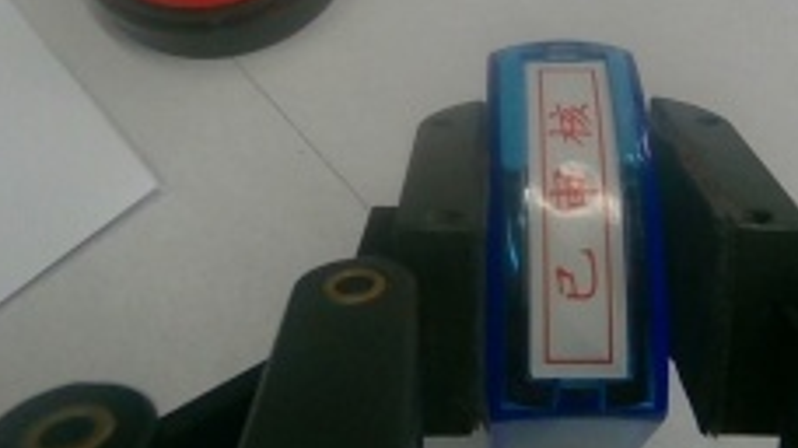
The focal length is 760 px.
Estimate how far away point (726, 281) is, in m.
0.075
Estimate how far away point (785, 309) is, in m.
0.075
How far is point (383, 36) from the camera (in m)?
0.199
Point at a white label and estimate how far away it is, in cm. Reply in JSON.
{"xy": [575, 225], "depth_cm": 8.7}
